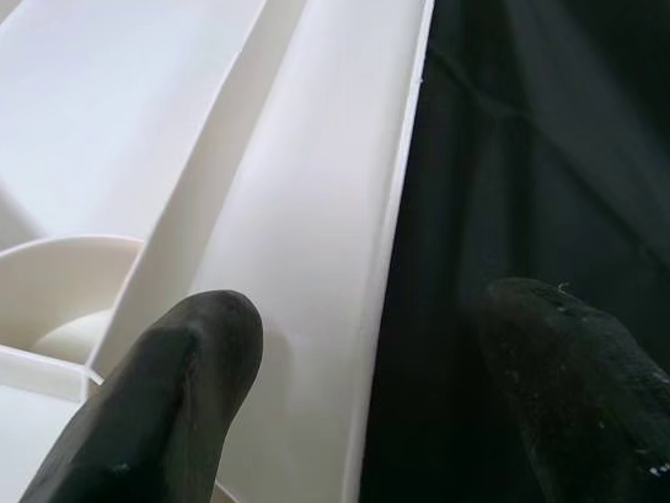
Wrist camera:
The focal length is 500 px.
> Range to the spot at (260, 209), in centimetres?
Around 16.5 cm.
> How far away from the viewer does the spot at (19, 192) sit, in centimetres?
Close to 19.1 cm.
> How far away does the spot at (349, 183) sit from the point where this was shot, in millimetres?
Looks like 171 mm.
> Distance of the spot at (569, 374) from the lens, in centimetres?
Looks like 7.0 cm.
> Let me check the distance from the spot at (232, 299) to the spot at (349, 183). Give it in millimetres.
It comes to 86 mm.
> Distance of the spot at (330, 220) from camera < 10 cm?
No.
